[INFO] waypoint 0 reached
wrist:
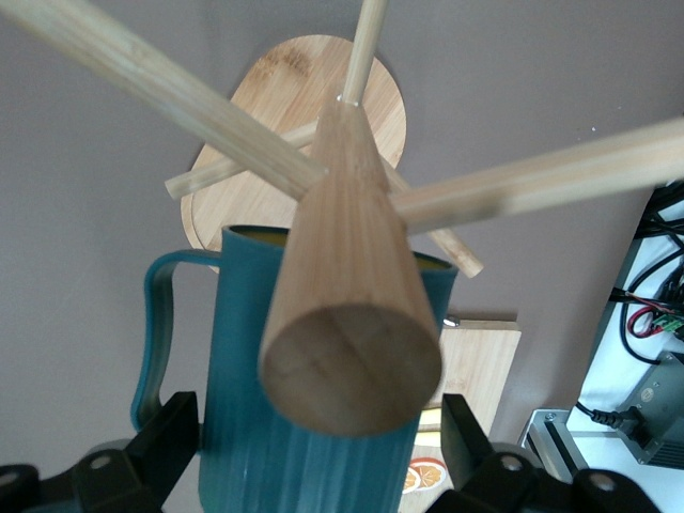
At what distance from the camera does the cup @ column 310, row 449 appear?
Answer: I'd say 10.7 cm.
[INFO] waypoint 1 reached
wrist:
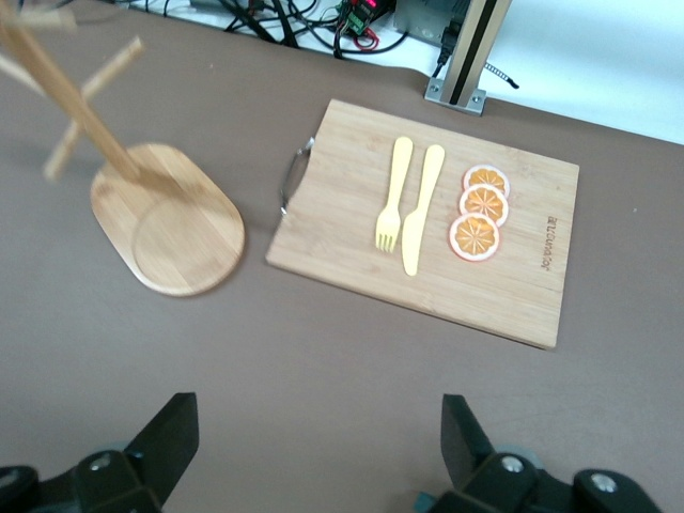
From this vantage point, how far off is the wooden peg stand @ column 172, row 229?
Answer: Looks like 48.4 cm.
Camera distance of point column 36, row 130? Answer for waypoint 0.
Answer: The depth is 31.6 cm.
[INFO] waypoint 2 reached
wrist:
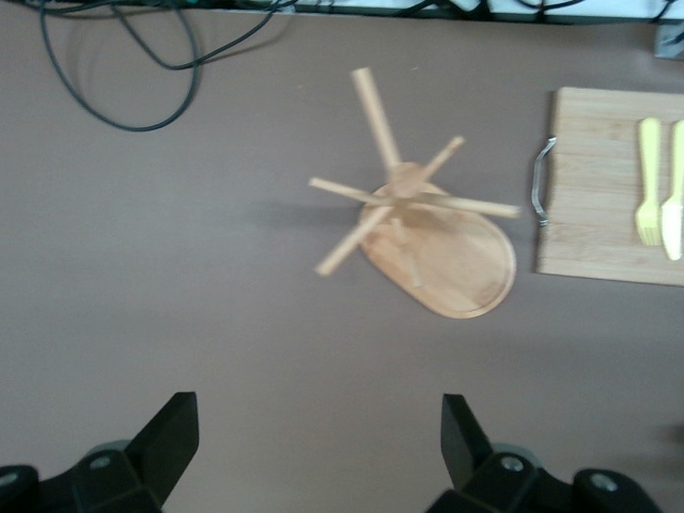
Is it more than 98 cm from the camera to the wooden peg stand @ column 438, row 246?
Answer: no
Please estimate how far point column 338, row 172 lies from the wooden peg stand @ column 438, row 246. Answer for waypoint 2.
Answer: I'd say 16.6 cm.
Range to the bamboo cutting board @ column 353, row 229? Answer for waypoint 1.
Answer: 47.9 cm, roughly.
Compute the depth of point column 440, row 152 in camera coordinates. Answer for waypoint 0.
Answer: Around 32.9 cm.
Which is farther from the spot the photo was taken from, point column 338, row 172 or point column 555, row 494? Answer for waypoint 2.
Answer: Looks like point column 338, row 172.
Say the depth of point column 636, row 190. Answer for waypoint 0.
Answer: The camera is 34.6 cm from point column 636, row 190.
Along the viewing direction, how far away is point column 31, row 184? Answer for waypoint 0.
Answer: I'd say 33.6 cm.
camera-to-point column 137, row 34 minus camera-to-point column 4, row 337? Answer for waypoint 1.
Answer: 15.5 cm more distance.
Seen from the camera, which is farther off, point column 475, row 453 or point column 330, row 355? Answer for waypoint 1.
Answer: Point column 330, row 355 is further away.
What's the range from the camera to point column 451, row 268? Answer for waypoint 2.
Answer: About 54.3 cm from the camera.
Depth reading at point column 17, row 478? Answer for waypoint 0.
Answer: 9.9 cm from the camera.
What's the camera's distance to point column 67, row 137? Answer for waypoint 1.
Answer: 39.5 cm or so.
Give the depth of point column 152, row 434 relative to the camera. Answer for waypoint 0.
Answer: I'd estimate 12.1 cm.
